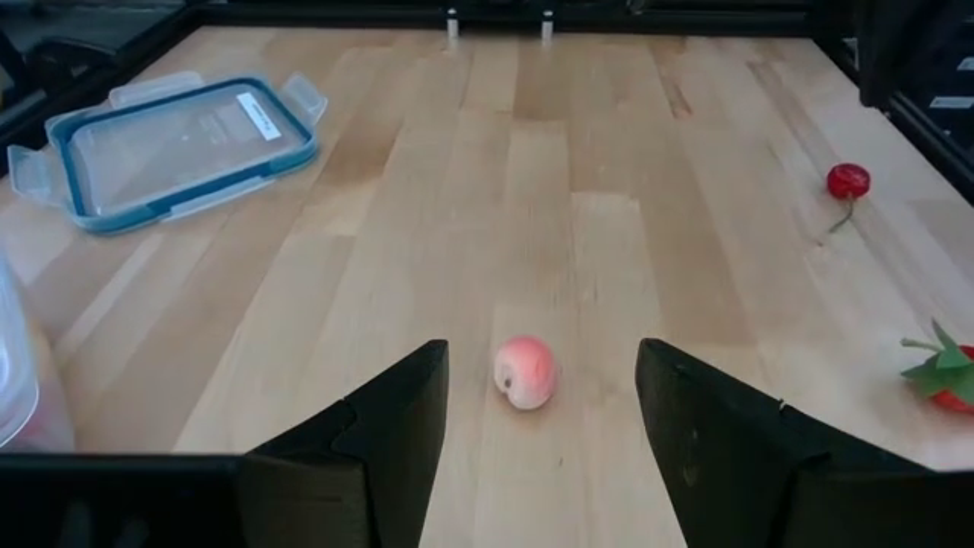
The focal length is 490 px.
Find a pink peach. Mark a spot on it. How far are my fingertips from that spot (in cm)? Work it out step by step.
Where the fingertips would meet: pixel (537, 366), depth ~ 11.0 cm
Pink peach: pixel (524, 373), depth ~ 22.4 cm
Forward = object depth - fingertip depth = 22.4 - 11.0 = 11.4 cm
Right of the fingertips ~ 0.5 cm
Down from the fingertips ~ 2.3 cm
Total distance = sqrt(forward**2 + right**2 + down**2) = sqrt(11.4**2 + 0.5**2 + 2.3**2) = 11.6 cm
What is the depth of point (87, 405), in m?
0.24
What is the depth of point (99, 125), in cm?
40.7
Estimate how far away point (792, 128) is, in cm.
41.4
